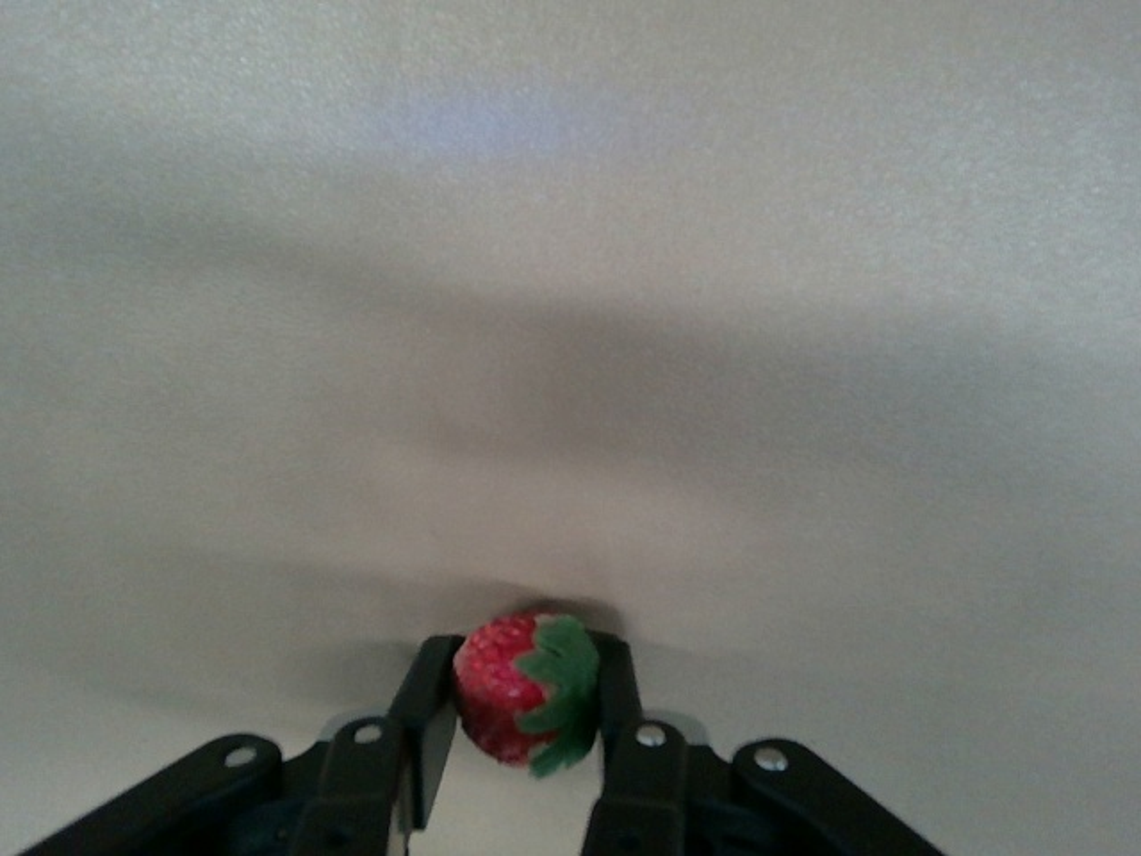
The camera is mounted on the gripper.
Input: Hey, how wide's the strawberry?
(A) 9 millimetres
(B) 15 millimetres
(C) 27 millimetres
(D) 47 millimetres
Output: (C) 27 millimetres
